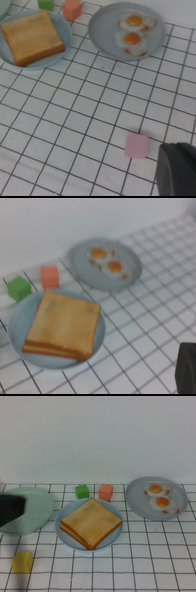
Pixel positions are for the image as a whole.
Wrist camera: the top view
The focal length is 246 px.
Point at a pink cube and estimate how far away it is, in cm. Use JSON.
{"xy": [136, 145], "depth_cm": 43.5}
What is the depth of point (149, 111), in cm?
50.6
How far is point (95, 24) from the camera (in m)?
0.627
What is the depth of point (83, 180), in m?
0.439
